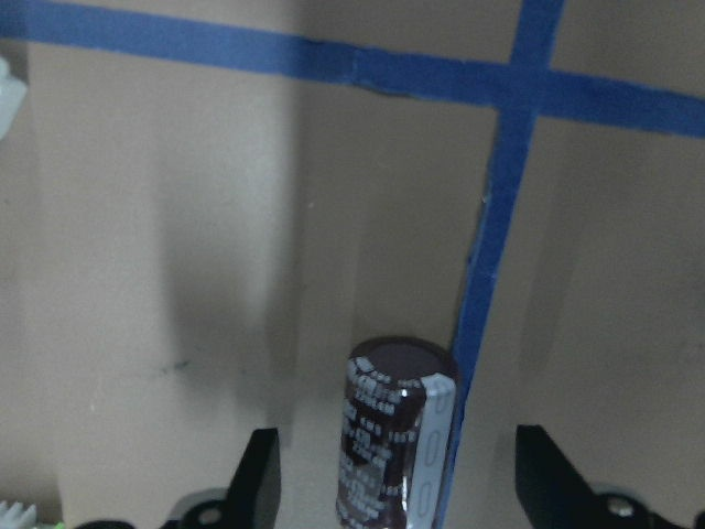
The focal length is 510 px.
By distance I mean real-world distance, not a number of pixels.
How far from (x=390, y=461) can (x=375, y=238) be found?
2.31 inches

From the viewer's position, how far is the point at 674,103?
0.129 metres

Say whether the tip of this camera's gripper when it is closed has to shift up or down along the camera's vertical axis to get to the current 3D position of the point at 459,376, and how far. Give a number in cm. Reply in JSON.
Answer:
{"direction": "up", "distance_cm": 2.6}

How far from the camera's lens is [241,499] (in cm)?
11.5

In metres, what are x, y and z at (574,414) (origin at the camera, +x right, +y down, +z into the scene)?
(0.068, 0.047, 0.160)

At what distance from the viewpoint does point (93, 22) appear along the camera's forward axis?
4.87 inches

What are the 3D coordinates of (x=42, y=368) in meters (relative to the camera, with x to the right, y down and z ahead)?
(-0.096, 0.032, 0.155)

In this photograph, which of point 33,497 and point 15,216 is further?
point 33,497

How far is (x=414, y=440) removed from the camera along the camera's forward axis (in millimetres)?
129

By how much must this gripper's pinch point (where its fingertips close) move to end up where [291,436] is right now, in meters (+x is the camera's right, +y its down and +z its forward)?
(-0.033, -0.003, 0.002)

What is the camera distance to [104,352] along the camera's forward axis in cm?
15.3

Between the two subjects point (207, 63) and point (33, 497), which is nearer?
point (207, 63)

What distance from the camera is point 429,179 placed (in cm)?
13.6

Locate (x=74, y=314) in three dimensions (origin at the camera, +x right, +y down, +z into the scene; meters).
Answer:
(-0.083, 0.015, 0.149)

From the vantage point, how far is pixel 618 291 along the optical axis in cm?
14.6

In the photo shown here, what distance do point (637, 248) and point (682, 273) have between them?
16mm

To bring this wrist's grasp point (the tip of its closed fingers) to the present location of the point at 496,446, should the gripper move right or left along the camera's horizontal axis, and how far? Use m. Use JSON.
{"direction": "right", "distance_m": 0.033}

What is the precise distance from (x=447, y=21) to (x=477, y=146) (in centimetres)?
3.1

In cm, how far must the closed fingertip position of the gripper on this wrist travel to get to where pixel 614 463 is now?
7.2

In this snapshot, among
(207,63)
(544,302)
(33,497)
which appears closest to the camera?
(207,63)

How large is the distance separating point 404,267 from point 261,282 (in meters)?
0.041

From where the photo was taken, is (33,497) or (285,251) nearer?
(285,251)

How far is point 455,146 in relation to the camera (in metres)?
0.133

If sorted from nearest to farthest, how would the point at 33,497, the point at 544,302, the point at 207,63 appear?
the point at 207,63, the point at 544,302, the point at 33,497

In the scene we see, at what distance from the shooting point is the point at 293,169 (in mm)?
135

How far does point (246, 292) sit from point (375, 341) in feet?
0.131

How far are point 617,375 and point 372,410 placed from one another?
0.080 metres
